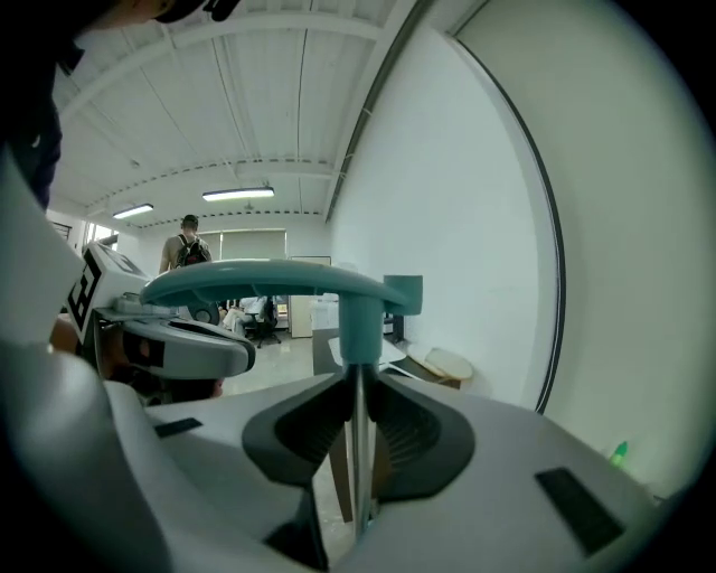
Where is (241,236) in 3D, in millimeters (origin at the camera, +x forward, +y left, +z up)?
(3901, 3217, 1326)

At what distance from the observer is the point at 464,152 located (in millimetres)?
453

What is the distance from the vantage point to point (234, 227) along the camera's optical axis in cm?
377.3

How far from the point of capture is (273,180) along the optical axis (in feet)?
8.652

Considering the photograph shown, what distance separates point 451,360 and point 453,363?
1.6 centimetres

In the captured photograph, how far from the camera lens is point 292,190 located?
3072 millimetres

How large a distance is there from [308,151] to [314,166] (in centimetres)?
29.9

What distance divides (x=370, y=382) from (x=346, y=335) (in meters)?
0.031

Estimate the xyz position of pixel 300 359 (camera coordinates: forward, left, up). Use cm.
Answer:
(250.5, 96.3, -120.1)

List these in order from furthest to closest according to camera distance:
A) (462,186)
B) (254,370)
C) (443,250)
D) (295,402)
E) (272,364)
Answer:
1. (272,364)
2. (254,370)
3. (443,250)
4. (462,186)
5. (295,402)

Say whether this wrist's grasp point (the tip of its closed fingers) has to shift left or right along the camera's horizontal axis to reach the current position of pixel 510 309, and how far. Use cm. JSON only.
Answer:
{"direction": "right", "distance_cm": 41.4}

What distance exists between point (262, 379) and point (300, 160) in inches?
129.58

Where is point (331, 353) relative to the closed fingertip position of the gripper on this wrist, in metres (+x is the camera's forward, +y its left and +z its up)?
(0.608, 0.119, -0.248)

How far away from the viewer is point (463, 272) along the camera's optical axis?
52.4 cm

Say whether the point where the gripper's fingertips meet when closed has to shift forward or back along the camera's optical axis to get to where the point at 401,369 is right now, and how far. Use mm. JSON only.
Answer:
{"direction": "forward", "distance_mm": 386}

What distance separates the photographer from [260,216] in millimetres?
3941

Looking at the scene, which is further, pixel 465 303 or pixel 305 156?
pixel 305 156

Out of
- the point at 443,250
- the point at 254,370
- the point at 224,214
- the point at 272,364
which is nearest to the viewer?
the point at 443,250

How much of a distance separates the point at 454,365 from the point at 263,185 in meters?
3.835

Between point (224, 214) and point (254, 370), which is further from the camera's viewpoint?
point (224, 214)

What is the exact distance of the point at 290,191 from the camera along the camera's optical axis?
3110mm

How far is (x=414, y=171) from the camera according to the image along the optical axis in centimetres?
76.0

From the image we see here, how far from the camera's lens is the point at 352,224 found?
2018mm

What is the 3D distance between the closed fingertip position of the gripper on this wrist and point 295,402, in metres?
0.049

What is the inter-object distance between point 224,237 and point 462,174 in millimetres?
5315

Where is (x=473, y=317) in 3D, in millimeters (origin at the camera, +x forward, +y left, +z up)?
(483, -371, -103)

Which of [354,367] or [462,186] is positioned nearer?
[354,367]
